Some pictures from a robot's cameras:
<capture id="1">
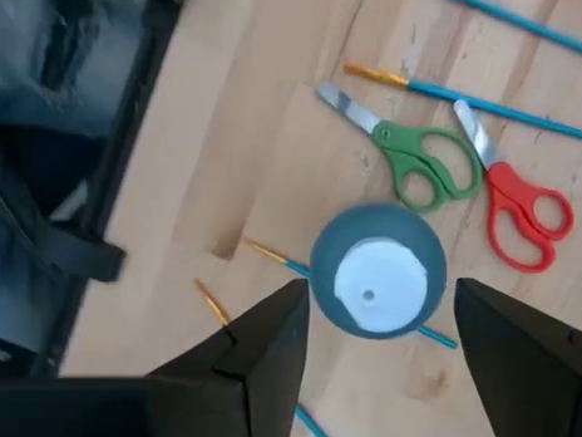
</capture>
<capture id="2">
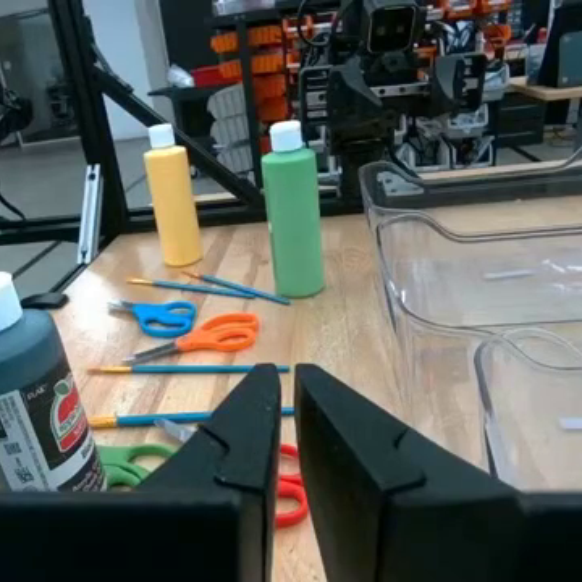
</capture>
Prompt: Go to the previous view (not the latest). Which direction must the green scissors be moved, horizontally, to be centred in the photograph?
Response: left

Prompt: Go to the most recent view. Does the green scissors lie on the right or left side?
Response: left

